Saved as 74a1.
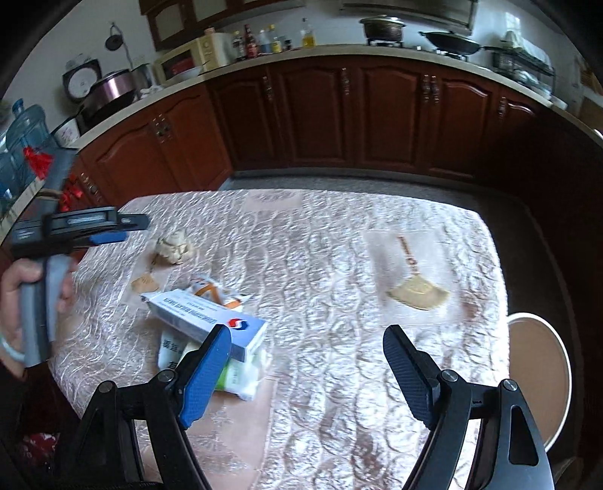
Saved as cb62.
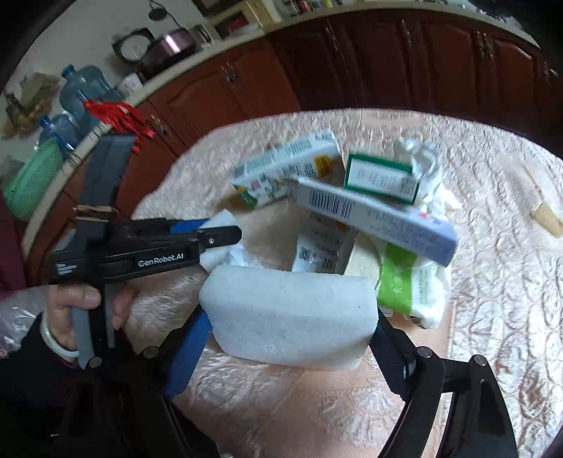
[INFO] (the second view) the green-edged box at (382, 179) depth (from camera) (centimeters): 11.4
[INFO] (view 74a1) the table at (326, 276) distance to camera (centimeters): 26.4
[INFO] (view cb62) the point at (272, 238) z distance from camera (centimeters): 21.3
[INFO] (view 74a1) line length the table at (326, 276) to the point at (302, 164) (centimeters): 122.7
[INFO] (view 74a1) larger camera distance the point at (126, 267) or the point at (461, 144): point at (461, 144)
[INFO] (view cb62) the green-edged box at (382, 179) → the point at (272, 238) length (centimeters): 12.4
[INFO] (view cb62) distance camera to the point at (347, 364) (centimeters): 11.0
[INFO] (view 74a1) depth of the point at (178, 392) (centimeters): 6.5
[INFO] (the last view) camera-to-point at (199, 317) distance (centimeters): 9.7
